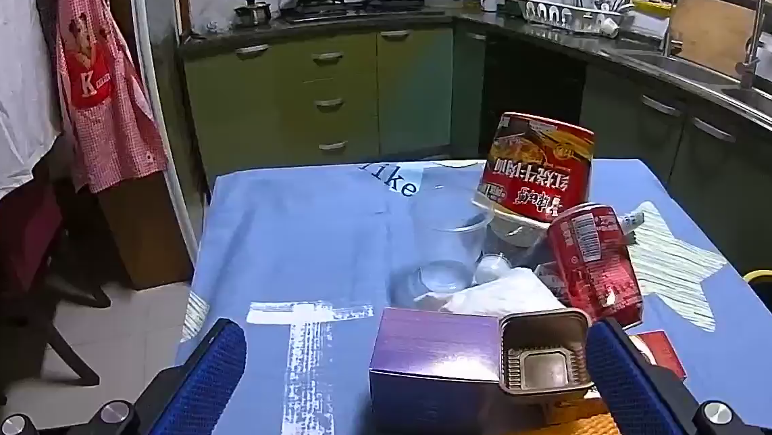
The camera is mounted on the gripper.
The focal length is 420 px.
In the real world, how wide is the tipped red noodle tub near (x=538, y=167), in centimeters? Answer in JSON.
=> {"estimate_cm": 11.2}
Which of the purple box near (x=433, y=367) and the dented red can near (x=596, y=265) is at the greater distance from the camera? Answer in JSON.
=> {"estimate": "dented red can"}
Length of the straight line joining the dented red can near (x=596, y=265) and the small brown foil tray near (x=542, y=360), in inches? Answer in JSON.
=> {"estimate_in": 3.5}
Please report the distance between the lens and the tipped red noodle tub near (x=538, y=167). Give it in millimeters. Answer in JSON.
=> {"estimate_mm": 397}
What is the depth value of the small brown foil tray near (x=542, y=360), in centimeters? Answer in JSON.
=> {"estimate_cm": 28.7}
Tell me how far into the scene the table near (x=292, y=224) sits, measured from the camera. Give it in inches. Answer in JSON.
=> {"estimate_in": 19.3}
